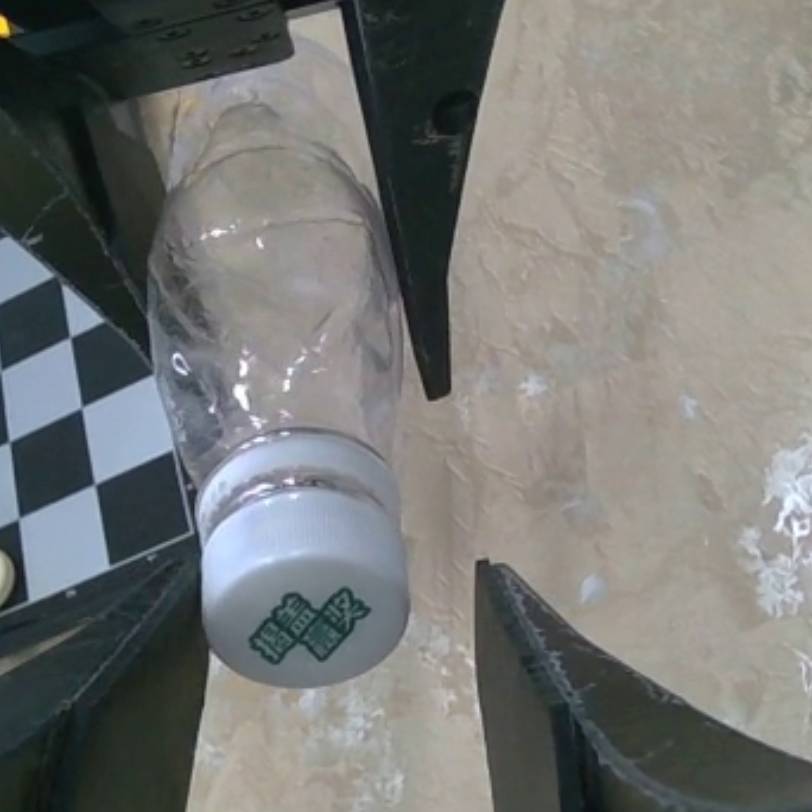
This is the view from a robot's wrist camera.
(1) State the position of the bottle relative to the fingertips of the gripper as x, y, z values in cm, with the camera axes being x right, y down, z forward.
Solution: (-1.2, -5.1, 0.8)
